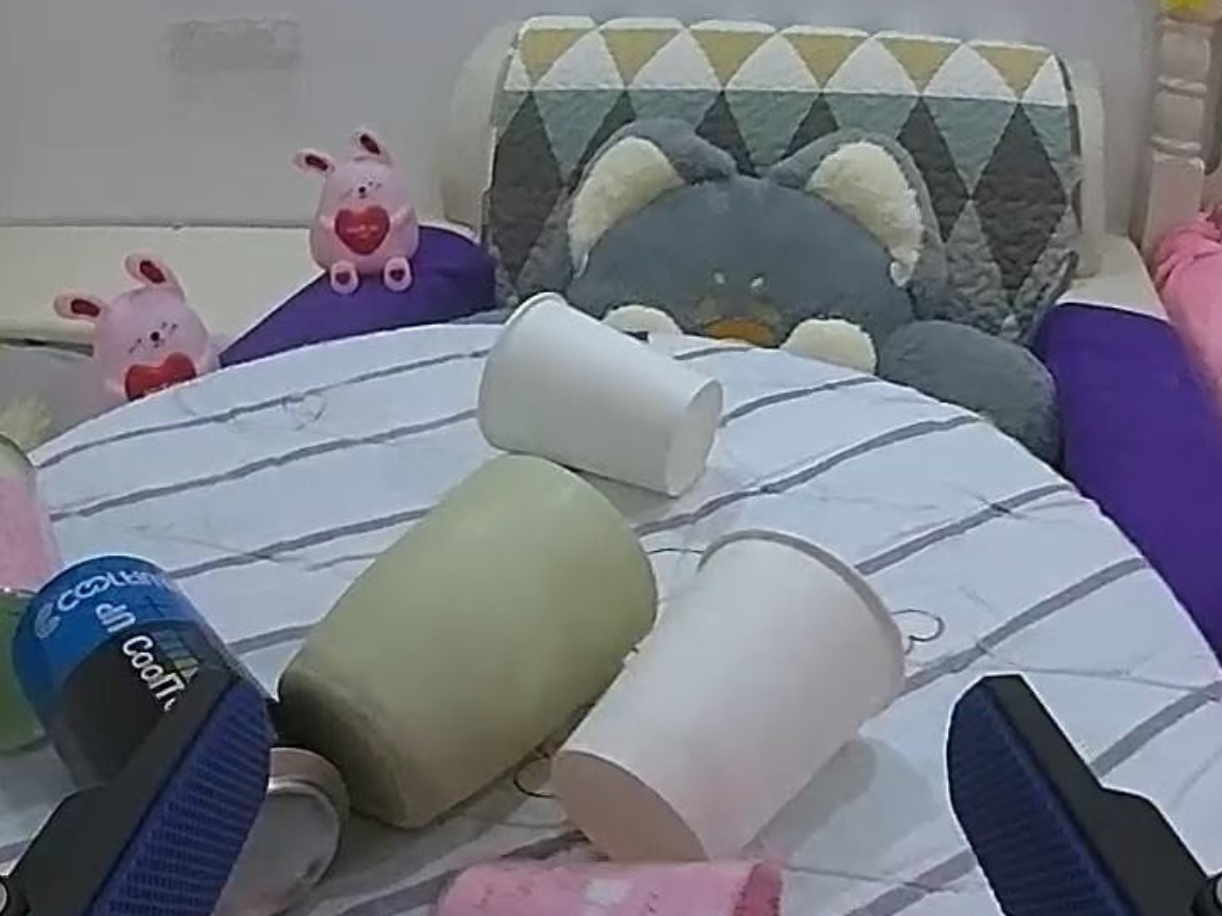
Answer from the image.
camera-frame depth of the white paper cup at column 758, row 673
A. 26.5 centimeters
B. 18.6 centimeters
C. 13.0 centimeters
A.
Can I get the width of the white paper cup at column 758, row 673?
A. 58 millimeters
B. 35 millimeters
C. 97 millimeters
A.
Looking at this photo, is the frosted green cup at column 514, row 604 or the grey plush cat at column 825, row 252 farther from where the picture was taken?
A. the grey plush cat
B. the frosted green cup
A.
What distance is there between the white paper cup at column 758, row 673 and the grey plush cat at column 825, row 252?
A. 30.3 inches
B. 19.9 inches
A.
